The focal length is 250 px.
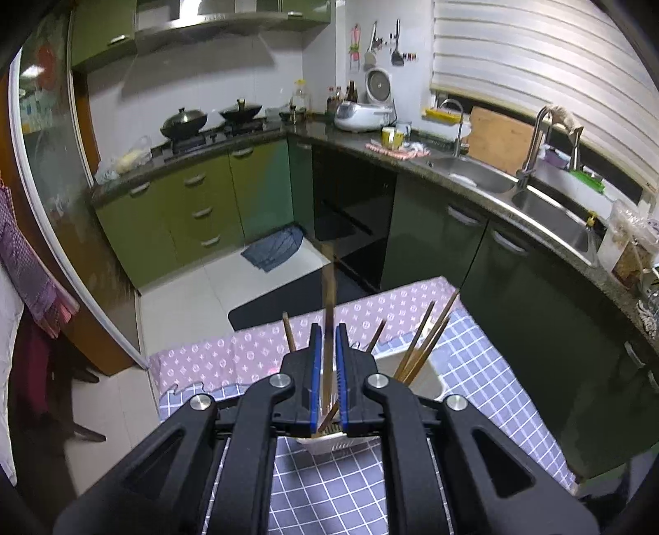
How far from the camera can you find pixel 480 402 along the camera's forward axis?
12.43 inches

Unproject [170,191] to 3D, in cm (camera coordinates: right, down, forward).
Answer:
(-89.3, -45.3, 119.7)

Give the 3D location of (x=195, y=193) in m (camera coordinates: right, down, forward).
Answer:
(-0.776, -0.454, 1.308)

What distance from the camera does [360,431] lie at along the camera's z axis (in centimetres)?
6.7

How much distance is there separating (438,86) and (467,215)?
0.954m

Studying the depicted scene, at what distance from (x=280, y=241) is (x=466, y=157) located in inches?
53.12

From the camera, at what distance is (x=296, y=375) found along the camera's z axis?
0.283 ft

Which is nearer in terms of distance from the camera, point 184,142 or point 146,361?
point 146,361

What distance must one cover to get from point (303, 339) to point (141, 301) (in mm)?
1588

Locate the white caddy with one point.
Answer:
(430, 384)

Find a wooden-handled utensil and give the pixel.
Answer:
(328, 283)

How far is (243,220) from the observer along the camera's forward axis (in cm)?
163.3

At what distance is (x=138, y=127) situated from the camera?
1180 millimetres

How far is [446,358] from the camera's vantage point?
0.384m

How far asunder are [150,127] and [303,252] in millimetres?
1483

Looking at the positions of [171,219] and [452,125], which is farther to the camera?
[171,219]

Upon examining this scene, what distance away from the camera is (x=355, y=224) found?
4.200 feet

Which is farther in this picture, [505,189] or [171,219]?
[171,219]

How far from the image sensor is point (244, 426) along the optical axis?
0.188ft
